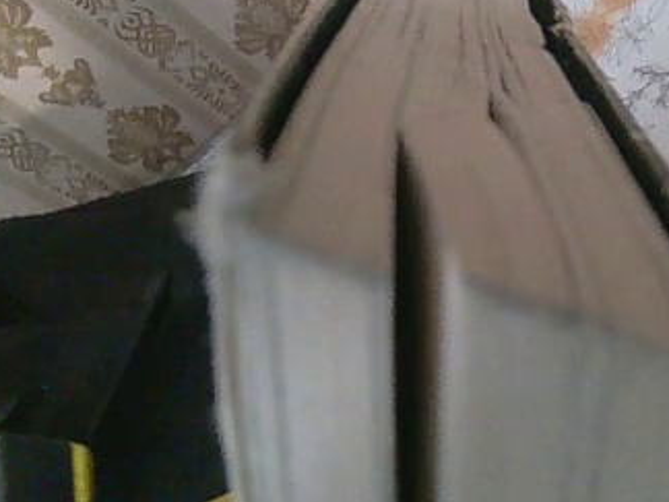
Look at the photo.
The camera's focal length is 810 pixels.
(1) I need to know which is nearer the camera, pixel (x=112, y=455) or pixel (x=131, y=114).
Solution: Pixel (x=112, y=455).
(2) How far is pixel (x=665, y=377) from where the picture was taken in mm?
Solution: 50 millimeters.
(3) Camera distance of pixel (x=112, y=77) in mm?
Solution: 629 millimeters.
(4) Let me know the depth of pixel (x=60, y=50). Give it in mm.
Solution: 606 millimeters.
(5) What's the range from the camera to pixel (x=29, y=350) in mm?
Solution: 411 millimeters.
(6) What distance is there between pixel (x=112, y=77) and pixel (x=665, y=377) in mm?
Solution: 625 millimeters.
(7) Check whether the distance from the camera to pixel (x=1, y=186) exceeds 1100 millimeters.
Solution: Nope.
